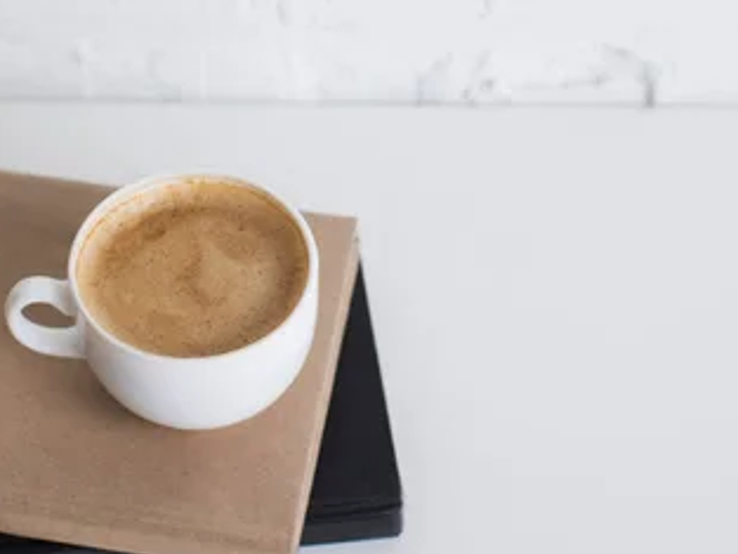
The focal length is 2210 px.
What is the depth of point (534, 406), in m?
0.877
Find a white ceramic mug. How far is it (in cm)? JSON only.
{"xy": [173, 373], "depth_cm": 77.6}
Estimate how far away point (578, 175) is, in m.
0.996
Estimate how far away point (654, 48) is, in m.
1.041
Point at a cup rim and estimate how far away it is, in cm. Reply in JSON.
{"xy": [178, 180], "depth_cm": 85.0}
